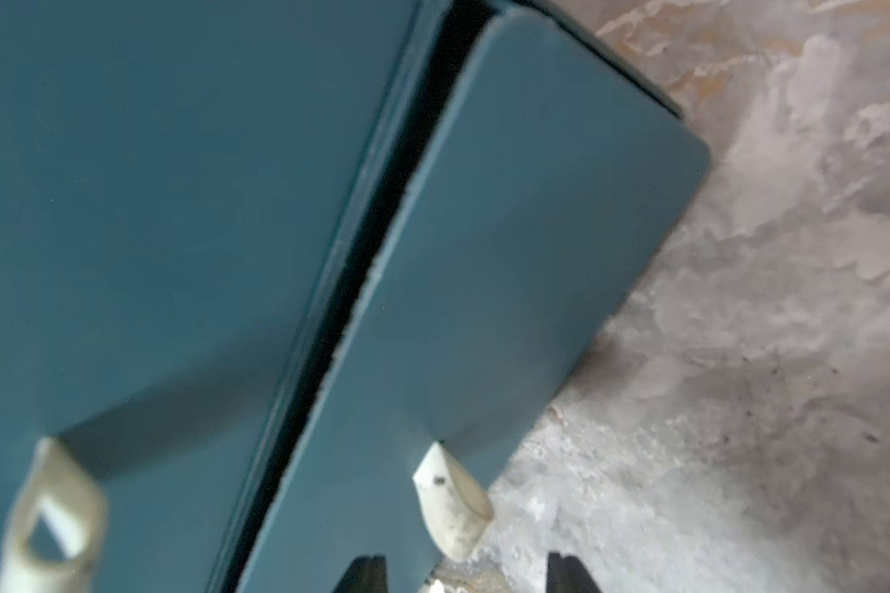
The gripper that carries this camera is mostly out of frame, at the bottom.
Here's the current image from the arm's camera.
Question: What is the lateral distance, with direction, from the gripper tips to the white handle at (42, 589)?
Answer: Left: 6 cm.

